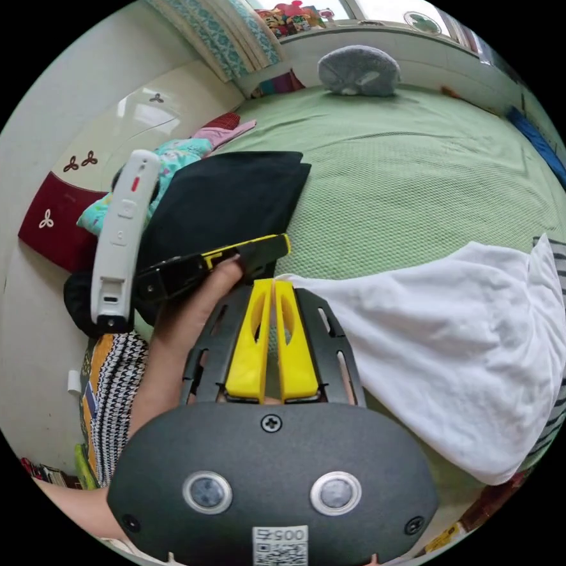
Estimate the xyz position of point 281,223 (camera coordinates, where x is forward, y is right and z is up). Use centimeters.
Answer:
(26.0, -0.2, 9.0)

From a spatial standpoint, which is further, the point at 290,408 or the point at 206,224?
the point at 206,224

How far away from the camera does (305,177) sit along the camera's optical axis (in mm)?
341

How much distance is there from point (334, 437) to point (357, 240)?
0.899 ft

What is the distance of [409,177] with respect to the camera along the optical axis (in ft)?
0.871

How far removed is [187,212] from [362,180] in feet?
1.112

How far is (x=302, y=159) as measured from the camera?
1.306 feet

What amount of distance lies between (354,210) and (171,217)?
326 millimetres

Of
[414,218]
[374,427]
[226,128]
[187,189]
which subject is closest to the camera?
[374,427]

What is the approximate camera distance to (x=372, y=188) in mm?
288

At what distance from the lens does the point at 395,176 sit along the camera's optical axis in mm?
277

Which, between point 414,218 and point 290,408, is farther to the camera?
point 414,218

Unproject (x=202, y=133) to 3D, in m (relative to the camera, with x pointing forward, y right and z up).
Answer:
(0.684, -0.417, 0.794)

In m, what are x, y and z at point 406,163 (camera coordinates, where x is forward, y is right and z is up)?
(0.283, 0.273, 0.263)

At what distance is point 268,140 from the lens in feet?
1.788

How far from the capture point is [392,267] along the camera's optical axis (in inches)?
9.10

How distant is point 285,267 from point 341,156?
312mm

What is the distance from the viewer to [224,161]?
29.8cm

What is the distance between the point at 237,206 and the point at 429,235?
0.313 metres

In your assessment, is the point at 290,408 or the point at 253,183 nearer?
the point at 290,408

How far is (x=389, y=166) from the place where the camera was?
0.966 feet

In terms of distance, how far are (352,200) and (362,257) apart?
4.76 inches

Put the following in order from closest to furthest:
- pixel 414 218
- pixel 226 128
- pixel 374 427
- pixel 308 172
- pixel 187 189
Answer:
pixel 374 427, pixel 414 218, pixel 187 189, pixel 308 172, pixel 226 128
